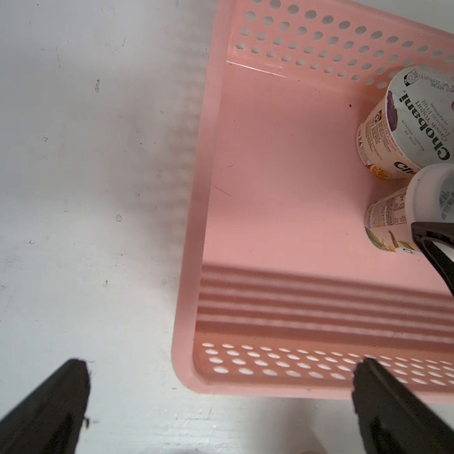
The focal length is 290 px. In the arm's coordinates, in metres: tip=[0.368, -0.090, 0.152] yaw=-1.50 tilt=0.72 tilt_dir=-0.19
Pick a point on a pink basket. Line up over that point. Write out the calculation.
Pink basket: pixel (296, 300)
Going straight down, the gripper lands at: (198, 336)
Error right in the picture ~ 0.097 m
Error up in the picture ~ 0.009 m
Picture right, in the arm's axes = (cos(yaw), sin(yaw)) = (cos(-1.50), sin(-1.50)) = (0.071, -0.997)
Picture up, in the arm's axes = (-sin(yaw), cos(yaw)) = (0.997, 0.071)
Move = error right * picture right + error up * picture up = 0.097 * (0.071, -0.997) + 0.009 * (0.997, 0.071) = (0.016, -0.096) m
Goal = tip + move = (0.368, -0.090) + (0.016, -0.096) = (0.384, -0.186) m
Distance to move = sqrt(0.016**2 + (-0.096)**2) = 0.097 m
Lined up already (within 0.02 m)? 0.097 >= 0.02, so no
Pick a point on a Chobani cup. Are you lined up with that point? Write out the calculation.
Chobani cup: pixel (419, 129)
Going straight down, the gripper lands at: (198, 336)
Error right in the picture ~ 0.185 m
Error up in the picture ~ 0.139 m
Picture right, in the arm's axes = (cos(yaw), sin(yaw)) = (cos(-1.50), sin(-1.50)) = (0.071, -0.997)
Picture up, in the arm's axes = (-sin(yaw), cos(yaw)) = (0.997, 0.071)
Move = error right * picture right + error up * picture up = 0.185 * (0.071, -0.997) + 0.139 * (0.997, 0.071) = (0.152, -0.175) m
Goal = tip + move = (0.368, -0.090) + (0.152, -0.175) = (0.520, -0.265) m
Distance to move = sqrt(0.152**2 + (-0.175)**2) = 0.232 m
Lined up (within 0.02 m)? 0.232 >= 0.02, so no
